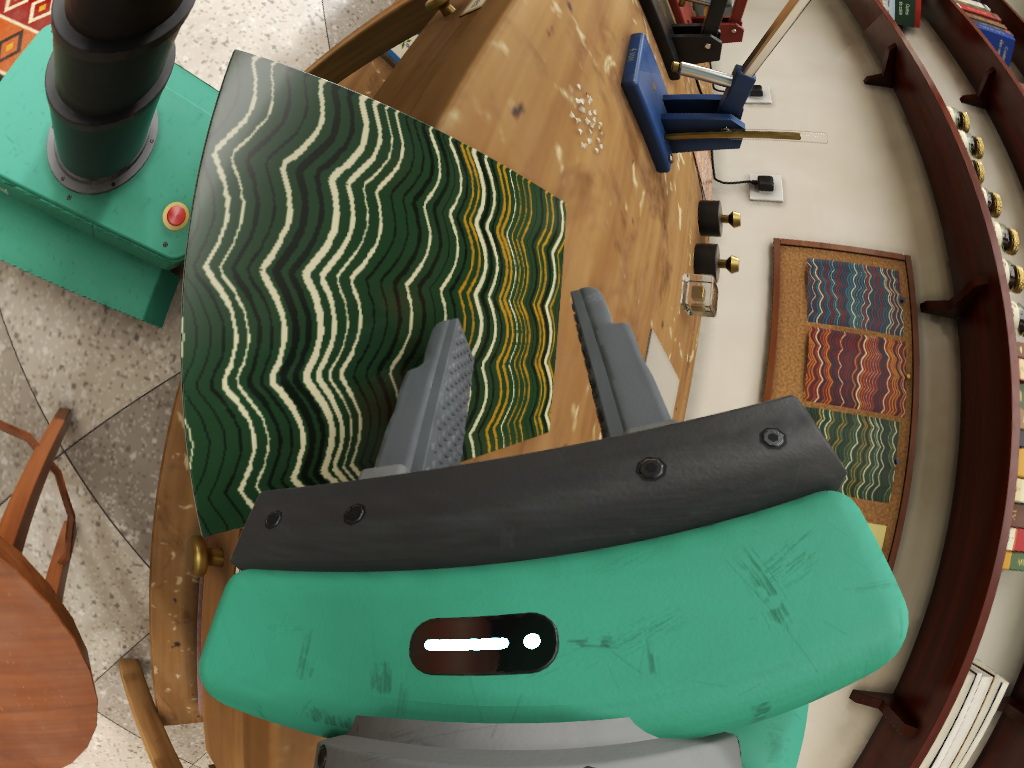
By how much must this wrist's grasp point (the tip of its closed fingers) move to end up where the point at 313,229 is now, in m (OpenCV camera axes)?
(-0.067, -0.028, -0.036)

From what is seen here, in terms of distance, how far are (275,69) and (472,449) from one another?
0.600 feet

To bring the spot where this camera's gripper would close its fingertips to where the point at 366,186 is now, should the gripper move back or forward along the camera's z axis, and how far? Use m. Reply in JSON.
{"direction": "back", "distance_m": 0.023}

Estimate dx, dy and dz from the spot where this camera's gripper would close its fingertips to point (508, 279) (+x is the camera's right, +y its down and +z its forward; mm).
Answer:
(-5, -32, 55)

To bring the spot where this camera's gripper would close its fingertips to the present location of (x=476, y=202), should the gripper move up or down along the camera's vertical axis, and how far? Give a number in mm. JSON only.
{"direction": "up", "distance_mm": 63}

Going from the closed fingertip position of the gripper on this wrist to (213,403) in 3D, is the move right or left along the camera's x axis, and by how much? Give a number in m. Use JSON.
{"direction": "left", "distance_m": 0.089}

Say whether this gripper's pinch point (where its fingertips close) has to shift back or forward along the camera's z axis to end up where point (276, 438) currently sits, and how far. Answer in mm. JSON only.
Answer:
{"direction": "back", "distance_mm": 36}

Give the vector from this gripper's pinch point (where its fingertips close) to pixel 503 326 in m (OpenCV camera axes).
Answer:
(-0.007, -0.008, 0.057)

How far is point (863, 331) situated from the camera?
0.586 m

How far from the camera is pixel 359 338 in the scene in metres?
0.138

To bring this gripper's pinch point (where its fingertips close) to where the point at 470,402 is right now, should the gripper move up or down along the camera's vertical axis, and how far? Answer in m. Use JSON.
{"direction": "down", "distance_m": 0.030}

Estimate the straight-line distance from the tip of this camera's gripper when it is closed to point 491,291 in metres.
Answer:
0.053

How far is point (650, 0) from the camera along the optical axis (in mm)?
332

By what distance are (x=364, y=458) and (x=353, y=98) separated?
0.134 meters

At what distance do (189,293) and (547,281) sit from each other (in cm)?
19.1

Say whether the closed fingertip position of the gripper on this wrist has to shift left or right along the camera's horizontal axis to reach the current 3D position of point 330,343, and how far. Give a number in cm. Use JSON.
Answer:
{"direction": "left", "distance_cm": 6.4}

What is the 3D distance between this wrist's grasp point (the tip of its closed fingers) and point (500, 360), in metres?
0.061

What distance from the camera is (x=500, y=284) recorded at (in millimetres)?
201

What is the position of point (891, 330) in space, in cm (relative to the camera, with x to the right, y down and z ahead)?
(73.7, -10.4, 55.1)

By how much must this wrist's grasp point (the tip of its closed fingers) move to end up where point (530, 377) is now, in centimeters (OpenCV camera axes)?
(0.8, 1.7, 8.6)
